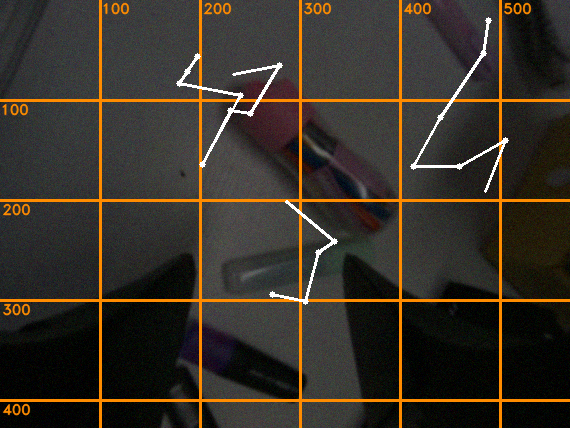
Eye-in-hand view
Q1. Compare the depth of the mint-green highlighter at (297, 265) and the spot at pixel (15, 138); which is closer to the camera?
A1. the spot at pixel (15, 138)

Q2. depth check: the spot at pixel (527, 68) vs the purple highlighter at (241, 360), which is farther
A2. the spot at pixel (527, 68)

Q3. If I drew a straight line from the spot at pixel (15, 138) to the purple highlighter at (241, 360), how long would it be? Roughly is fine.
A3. around 8 inches

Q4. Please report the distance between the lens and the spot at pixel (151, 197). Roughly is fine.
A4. around 9 inches

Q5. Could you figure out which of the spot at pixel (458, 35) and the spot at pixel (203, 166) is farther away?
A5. the spot at pixel (458, 35)

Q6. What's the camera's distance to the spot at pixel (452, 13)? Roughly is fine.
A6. around 12 inches

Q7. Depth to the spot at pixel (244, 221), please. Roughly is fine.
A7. around 10 inches

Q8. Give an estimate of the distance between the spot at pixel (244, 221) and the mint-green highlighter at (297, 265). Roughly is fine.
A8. around 2 inches

